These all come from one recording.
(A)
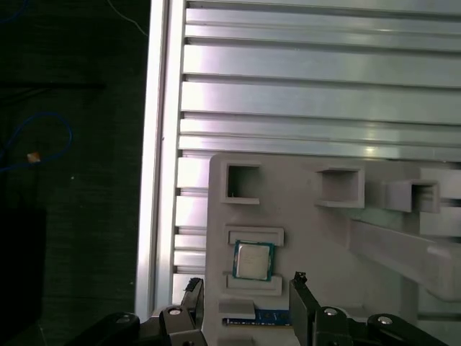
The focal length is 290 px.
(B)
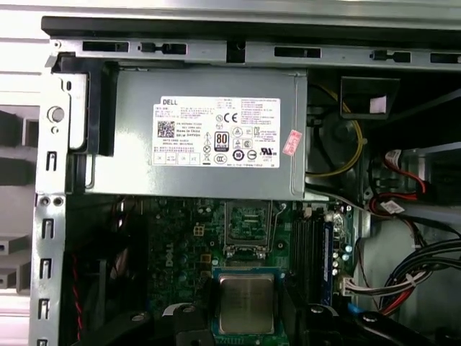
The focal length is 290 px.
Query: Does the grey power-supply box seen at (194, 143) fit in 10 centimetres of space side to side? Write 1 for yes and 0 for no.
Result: 1
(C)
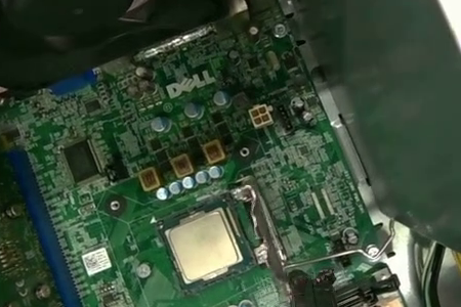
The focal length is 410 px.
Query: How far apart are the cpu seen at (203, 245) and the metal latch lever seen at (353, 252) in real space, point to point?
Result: Close to 8.0 centimetres.
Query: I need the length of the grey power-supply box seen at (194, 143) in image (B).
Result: That's around 11.6 centimetres.
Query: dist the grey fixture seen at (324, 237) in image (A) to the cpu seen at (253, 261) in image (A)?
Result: That's roughly 7.8 centimetres.
